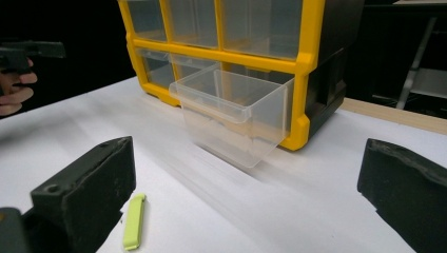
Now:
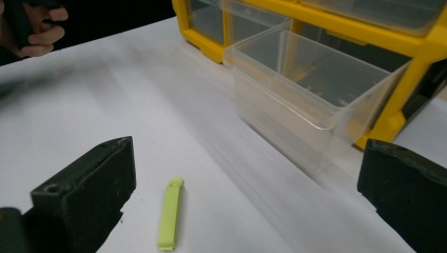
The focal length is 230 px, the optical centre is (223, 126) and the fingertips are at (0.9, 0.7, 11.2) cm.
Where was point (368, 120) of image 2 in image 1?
[284, 124]
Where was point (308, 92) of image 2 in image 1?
[229, 102]
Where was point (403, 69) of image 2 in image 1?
[291, 82]
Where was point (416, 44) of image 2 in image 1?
[294, 65]
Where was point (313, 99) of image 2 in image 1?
[231, 105]
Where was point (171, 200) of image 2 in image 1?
[134, 210]
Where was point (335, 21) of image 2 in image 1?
[248, 58]
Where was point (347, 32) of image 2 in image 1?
[256, 64]
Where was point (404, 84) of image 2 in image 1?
[296, 93]
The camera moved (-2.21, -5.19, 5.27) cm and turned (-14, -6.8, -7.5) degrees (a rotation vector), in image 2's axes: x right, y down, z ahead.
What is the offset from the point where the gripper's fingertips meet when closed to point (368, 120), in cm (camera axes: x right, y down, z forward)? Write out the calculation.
In image 1: (284, 124)
Lens distortion: small
Corrected for the turn = (284, 124) rotated by (14, 6.8, 7.5) degrees = (320, 76)
Shift in x = 320 − 368 = -48 px
Pixels from centre = 320 − 223 = 97 px
Depth = (focal length × move right − pixels from centre × move ahead) ÷ shift = (230 × (-2.21) − 97 × 5.27) ÷ (-48) = (-508.3 − 511.19) ÷ (-48) = -1019.49 ÷ (-48) = 21.2 cm
Right of the camera = (x − centre x) × depth ÷ focal length = (368 − 223) × 21.2 ÷ 230 = 13.4 cm
Down from the camera = (y − centre y) × depth ÷ focal length = (120 − 126) × 21.2 ÷ 230 = -0.6 cm
From the fingertips = (right, down, depth) − fingertips = (13.4, -0.6, 21.2) − (0.9, 0.7, 11.2) = (12.5, -1.3, 10.0) cm
Between the fingers? no
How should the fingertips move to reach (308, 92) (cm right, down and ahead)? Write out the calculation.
In image 1: (229, 102)
Lens distortion: small
Corrected for the turn = (229, 102) rotated by (14, 6.8, 7.5) degrees = (265, 45)
Shift in y = 45 − 92 = -47 px
Pixels from centre = 45 − 126 = -81 px
Depth = (focal length × move down − pixels from centre × move ahead) ÷ shift = (230 × (-5.19) − (-81) × 5.27) ÷ (-47) = (-1193.7 − (-426.87)) ÷ (-47) = -766.83 ÷ (-47) = 16.3 cm
Right of the camera = (x − centre x) × depth ÷ focal length = (308 − 223) × 16.3 ÷ 230 = 6.0 cm
Down from the camera = (y − centre y) × depth ÷ focal length = (92 − 126) × 16.3 ÷ 230 = -2.4 cm
From the fingertips = (right, down, depth) − fingertips = (6.0, -2.4, 16.3) − (0.9, 0.7, 11.2) = (5.1, -3.1, 5.1) cm
Between the fingers? no
